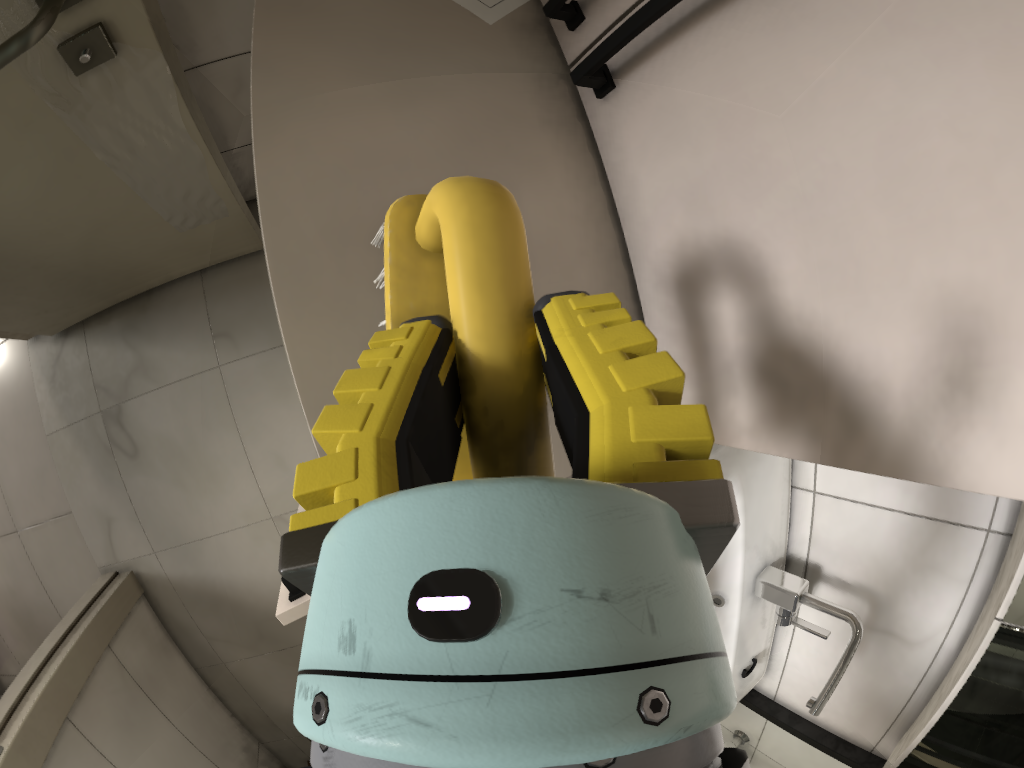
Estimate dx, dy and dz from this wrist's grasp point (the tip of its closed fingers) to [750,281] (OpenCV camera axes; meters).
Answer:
(0.147, -0.057, 0.085)

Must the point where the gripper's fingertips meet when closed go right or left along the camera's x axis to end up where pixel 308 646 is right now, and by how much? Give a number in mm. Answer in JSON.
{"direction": "left", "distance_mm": 23}

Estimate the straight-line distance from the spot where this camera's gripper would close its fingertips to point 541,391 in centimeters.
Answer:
1.4

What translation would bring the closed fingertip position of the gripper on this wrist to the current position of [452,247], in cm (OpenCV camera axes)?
(-1.4, -3.4, -0.9)

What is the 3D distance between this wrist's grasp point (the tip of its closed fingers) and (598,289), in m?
0.196

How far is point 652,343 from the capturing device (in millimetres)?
89

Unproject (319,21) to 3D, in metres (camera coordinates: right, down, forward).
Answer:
(-0.145, -0.273, 0.183)

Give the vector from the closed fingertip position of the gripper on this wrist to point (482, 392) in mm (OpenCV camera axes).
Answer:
(-5, 7, -7)

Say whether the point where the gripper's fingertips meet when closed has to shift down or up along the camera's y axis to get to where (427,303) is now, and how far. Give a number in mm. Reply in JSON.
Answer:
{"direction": "up", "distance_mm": 26}

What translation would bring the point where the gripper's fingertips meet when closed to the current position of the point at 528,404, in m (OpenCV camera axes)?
(0.008, 0.011, -0.003)

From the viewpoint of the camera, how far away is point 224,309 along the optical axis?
34.07 inches

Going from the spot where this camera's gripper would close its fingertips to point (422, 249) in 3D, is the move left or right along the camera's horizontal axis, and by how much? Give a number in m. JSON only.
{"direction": "left", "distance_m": 0.032}

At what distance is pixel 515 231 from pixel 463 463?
3.61 inches

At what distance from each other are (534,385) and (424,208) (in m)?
0.074

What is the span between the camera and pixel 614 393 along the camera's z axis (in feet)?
0.257

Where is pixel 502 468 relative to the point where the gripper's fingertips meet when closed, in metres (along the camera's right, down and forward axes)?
(0.001, 0.029, -0.006)

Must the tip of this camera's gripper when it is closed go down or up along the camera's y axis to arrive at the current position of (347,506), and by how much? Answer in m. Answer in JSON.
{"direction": "down", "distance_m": 0.028}

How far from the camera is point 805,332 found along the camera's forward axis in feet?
0.587

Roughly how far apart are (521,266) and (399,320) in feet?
0.184

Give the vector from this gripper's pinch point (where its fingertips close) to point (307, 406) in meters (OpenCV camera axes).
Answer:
(-0.116, 0.018, 0.092)
